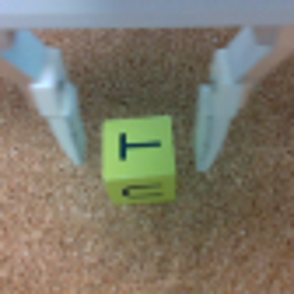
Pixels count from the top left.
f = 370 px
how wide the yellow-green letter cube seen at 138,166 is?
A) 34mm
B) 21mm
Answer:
A
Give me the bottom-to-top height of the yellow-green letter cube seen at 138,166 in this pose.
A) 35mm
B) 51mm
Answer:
A
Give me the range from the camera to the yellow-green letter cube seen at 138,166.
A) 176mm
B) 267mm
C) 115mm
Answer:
A
